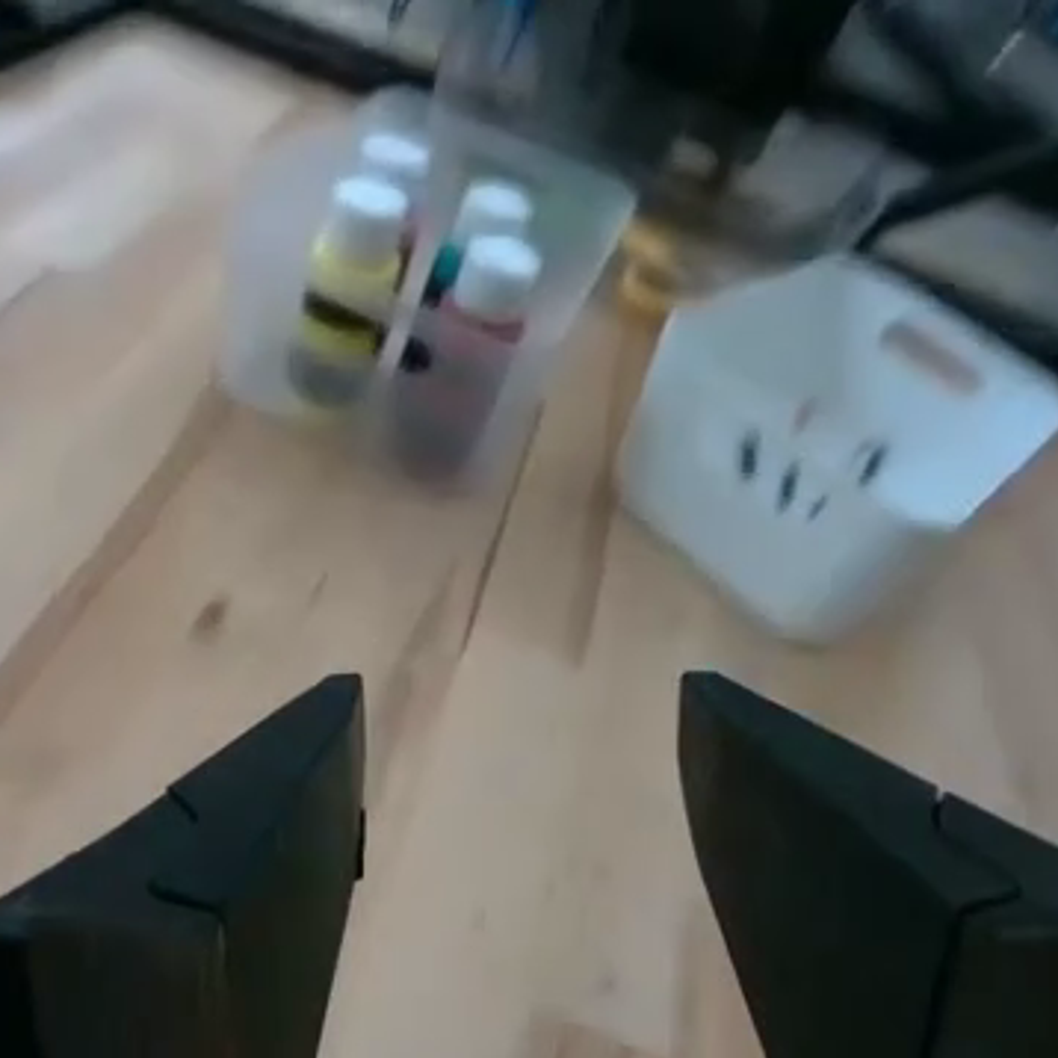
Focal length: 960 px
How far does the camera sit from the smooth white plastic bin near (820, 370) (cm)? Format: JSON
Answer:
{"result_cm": 51.9}
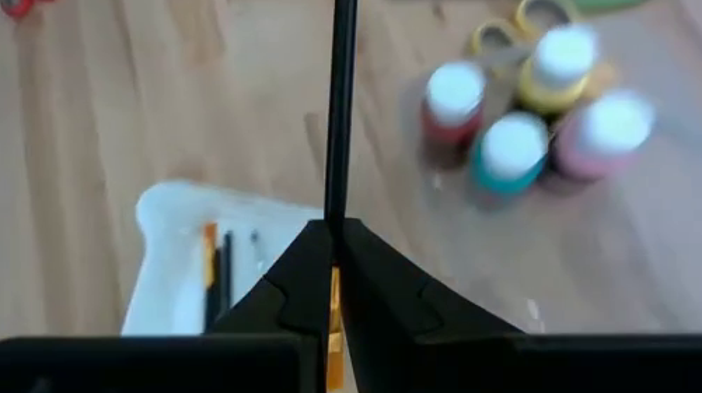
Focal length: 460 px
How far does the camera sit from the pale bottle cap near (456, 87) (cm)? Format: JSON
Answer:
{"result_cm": 23.5}
